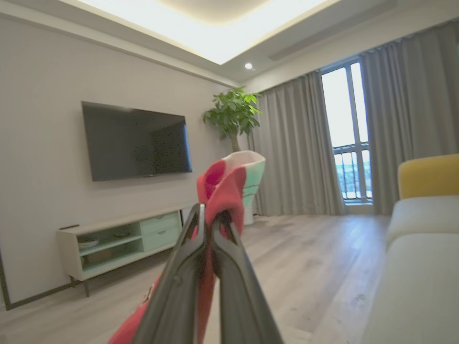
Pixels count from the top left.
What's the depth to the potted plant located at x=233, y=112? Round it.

3.2 m.

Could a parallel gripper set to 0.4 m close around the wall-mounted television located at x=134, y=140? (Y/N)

N.

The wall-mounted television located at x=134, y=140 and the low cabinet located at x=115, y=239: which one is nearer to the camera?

The low cabinet.

